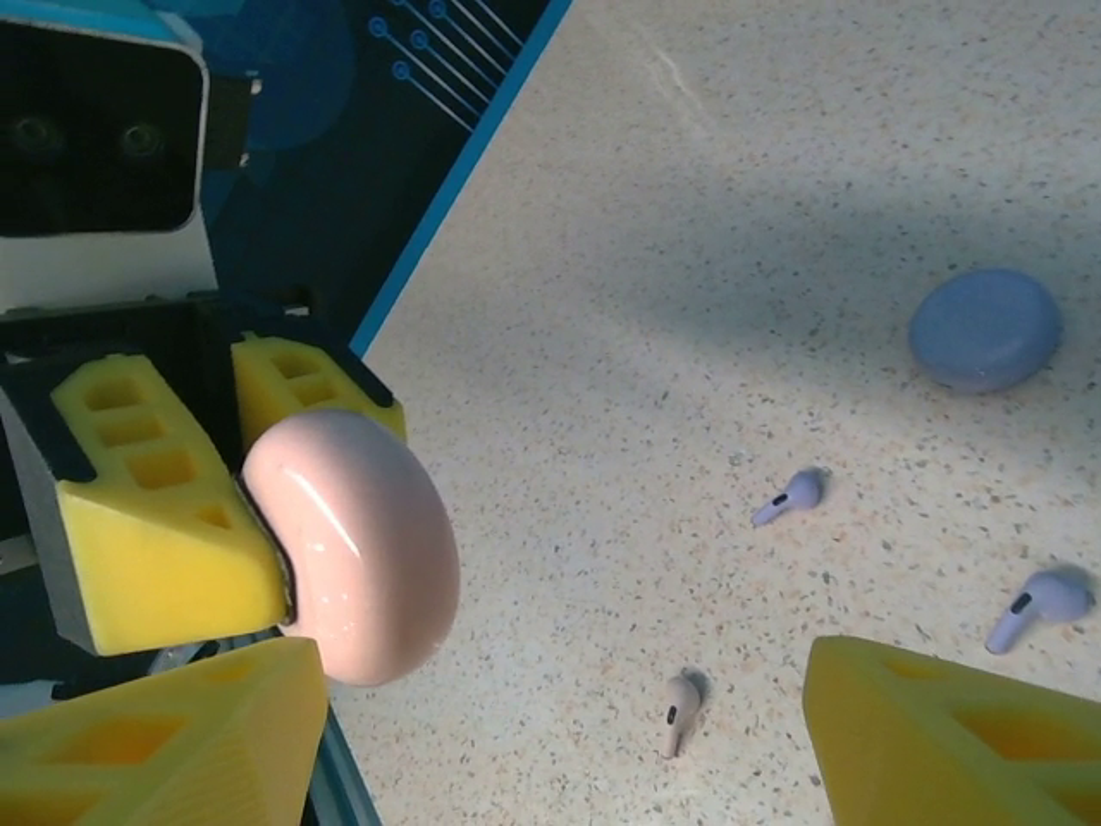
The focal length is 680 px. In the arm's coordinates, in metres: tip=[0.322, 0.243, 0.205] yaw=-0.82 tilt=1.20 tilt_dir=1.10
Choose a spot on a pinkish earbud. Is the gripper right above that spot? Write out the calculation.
Pinkish earbud: at (682, 706)
Where the gripper would land: (967, 788)
Gap right in the picture ≈ -0.098 m
Gap up in the picture ≈ 0.038 m
Picture right, in the arm's axes = (cos(yaw), sin(yaw)) = (cos(-0.82), sin(-0.82)) = (0.682, -0.731)
Picture up, in the arm's axes = (-sin(yaw), cos(yaw)) = (0.731, 0.682)
Move = gap right × picture right + gap up × picture up = -0.098 × (0.682, -0.731) + 0.038 × (0.731, 0.682) = (-0.039, 0.098) m
Goal = tip + move = (0.322, 0.243) + (-0.039, 0.098) = (0.283, 0.341) m
Distance to move = √((-0.039)² + 0.098²) = 0.105 m
Lined up (within 0.02 m)? 0.105 ≥ 0.02, so no
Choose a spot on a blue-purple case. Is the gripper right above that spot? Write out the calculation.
Blue-purple case: at (984, 327)
Where the gripper would land: (967, 788)
Gap right in the picture ≈ 0.060 m
Gap up in the picture ≈ 0.144 m
Picture right, in the arm's axes = (cos(yaw), sin(yaw)) = (cos(-0.82), sin(-0.82)) = (0.682, -0.731)
Picture up, in the arm's axes = (-sin(yaw), cos(yaw)) = (0.731, 0.682)
Move = gap right × picture right + gap up × picture up = 0.060 × (0.682, -0.731) + 0.144 × (0.731, 0.682) = (0.146, 0.054) m
Goal = tip + move = (0.322, 0.243) + (0.146, 0.054) = (0.468, 0.297) m
Distance to move = √(0.146² + 0.054²) = 0.156 m
Lined up (within 0.02 m)? 0.156 ≥ 0.02, so no
